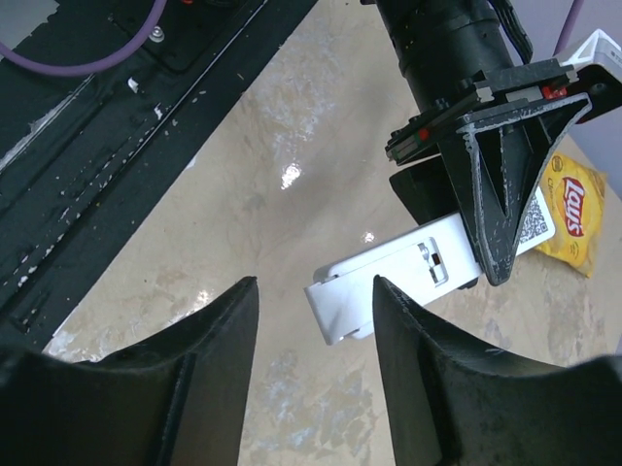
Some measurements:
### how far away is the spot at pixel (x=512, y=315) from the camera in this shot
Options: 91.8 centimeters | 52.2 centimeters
52.2 centimeters

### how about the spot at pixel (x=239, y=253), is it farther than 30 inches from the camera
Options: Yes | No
No

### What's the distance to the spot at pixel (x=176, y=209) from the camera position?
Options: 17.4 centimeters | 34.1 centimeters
34.1 centimeters

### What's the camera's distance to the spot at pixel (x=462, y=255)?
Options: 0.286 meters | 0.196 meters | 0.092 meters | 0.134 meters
0.196 meters

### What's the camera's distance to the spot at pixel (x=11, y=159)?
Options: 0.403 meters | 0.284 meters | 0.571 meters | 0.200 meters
0.284 meters

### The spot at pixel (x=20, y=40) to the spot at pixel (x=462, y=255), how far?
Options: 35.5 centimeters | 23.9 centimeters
35.5 centimeters

